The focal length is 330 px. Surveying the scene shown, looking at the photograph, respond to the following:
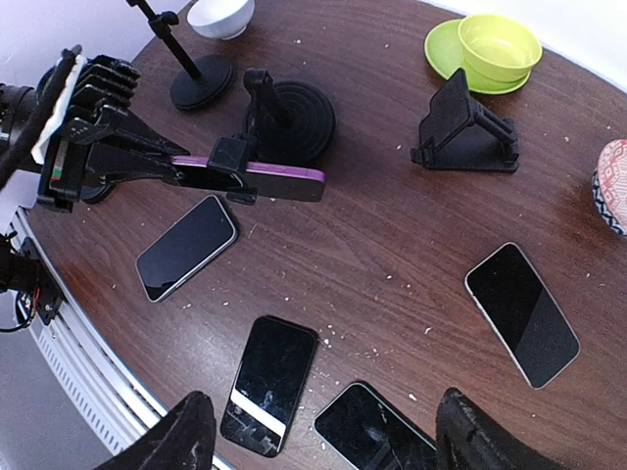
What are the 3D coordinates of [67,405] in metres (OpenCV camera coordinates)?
(-0.385, 0.265, 0.359)

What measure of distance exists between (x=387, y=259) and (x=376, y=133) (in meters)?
0.154

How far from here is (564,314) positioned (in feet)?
0.906

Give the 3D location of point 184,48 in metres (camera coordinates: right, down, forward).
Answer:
(-0.252, -0.347, 0.526)

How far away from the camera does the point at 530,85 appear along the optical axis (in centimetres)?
35.9

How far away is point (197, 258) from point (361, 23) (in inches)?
16.67

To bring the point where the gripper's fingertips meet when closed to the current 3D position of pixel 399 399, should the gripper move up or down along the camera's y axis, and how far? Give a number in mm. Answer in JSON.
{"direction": "down", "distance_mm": 109}

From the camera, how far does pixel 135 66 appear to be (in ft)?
1.806

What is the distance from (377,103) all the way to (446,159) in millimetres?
118

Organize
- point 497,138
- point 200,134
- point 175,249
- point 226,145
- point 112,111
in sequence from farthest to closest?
point 200,134 → point 175,249 → point 497,138 → point 226,145 → point 112,111

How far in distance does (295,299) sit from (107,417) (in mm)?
322

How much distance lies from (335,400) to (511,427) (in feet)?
0.610

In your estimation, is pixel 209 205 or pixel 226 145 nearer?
pixel 226 145

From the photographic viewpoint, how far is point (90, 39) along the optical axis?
499 mm

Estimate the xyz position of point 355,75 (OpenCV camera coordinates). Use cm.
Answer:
(5.0, -21.3, 41.7)

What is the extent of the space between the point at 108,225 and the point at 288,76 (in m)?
0.348

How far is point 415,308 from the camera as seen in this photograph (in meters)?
0.316

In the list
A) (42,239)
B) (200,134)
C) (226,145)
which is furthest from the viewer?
(42,239)

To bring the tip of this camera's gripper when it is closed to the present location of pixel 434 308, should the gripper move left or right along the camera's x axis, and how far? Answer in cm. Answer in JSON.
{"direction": "right", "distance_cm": 11.4}

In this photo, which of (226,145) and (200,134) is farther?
(200,134)

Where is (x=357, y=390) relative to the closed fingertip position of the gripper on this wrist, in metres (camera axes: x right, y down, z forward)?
(0.036, 0.099, 0.206)

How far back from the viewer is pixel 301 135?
0.371 m

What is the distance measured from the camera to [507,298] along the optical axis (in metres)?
0.290

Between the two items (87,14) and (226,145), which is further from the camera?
(87,14)

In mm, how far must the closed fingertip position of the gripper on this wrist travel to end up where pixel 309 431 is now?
256

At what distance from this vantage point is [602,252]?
0.924 feet

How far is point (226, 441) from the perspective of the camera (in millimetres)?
311
